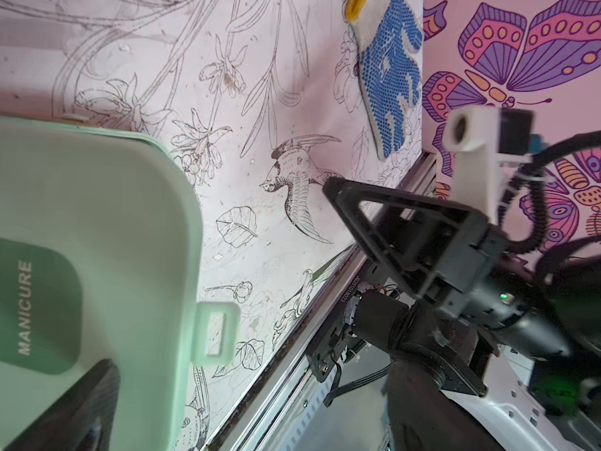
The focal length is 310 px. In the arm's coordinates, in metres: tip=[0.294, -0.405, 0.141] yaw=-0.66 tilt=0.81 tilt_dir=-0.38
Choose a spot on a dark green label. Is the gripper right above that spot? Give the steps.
Dark green label: pixel (23, 278)
Going straight down, the gripper lands at: (100, 254)
Gap right in the image: about -0.044 m
Gap up in the image: about 0.025 m (measured in the arm's xy plane; from this camera angle, the point appears below the landing spot)
Image right, in the arm's axes = (cos(yaw), sin(yaw)) = (cos(-0.66), sin(-0.66)) = (0.790, -0.613)
Image up, in the arm's axes = (-sin(yaw), cos(yaw)) = (0.613, 0.790)
Move = gap right * image right + gap up * image up = -0.044 * (0.790, -0.613) + 0.025 * (0.613, 0.790) = (-0.019, 0.047) m
Goal = tip + move = (0.294, -0.405) + (-0.019, 0.047) = (0.275, -0.358) m
Distance to move = sqrt((-0.019)^2 + 0.047^2) = 0.051 m
Lined up (within 0.02 m)? 0.051 >= 0.02, so no
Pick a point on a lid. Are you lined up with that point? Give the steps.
Lid: pixel (45, 220)
Going straight down, the gripper lands at: (100, 254)
Gap right in the image: about -0.036 m
Gap up in the image: about 0.043 m
Image right, in the arm's axes = (cos(yaw), sin(yaw)) = (cos(-0.66), sin(-0.66)) = (0.790, -0.613)
Image up, in the arm's axes = (-sin(yaw), cos(yaw)) = (0.613, 0.790)
Move = gap right * image right + gap up * image up = -0.036 * (0.790, -0.613) + 0.043 * (0.613, 0.790) = (-0.002, 0.056) m
Goal = tip + move = (0.294, -0.405) + (-0.002, 0.056) = (0.292, -0.349) m
Distance to move = sqrt((-0.002)^2 + 0.056^2) = 0.056 m
Lined up (within 0.02 m)? 0.056 >= 0.02, so no
